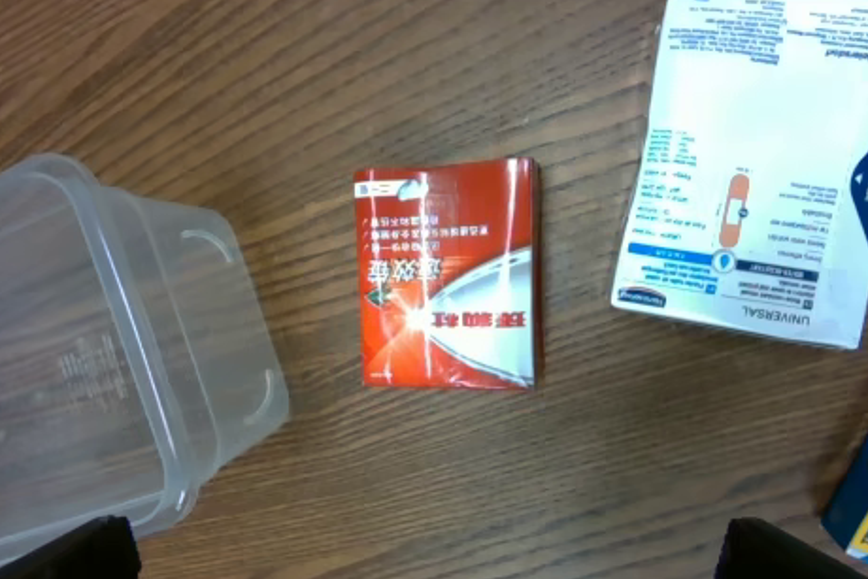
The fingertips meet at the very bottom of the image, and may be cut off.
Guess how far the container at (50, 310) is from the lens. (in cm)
33.2 cm.
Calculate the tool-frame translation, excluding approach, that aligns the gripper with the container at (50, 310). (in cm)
Left 20.3 cm / down 5.8 cm.
